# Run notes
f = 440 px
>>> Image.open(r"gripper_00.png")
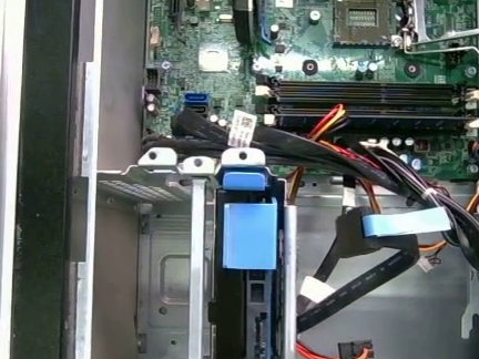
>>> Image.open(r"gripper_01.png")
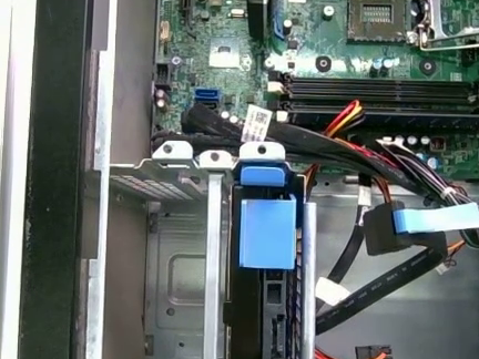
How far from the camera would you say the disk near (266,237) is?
16.6 centimetres
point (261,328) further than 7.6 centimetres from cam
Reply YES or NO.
YES
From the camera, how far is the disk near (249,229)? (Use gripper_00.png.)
17.3 centimetres
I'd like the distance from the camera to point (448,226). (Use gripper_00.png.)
14.2 centimetres
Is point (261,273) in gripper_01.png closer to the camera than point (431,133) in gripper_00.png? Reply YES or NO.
YES
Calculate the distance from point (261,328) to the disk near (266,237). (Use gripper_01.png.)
3.5 centimetres
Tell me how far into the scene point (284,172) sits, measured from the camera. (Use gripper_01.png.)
16.8 centimetres
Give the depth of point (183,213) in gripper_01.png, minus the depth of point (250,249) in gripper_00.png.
14.5 centimetres
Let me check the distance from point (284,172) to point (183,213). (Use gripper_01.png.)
16.2 centimetres
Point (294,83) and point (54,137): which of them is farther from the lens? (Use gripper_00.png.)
point (294,83)
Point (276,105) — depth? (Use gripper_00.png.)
31.3 centimetres
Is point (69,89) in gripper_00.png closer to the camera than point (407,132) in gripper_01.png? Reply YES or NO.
YES
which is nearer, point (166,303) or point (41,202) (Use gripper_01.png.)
point (41,202)
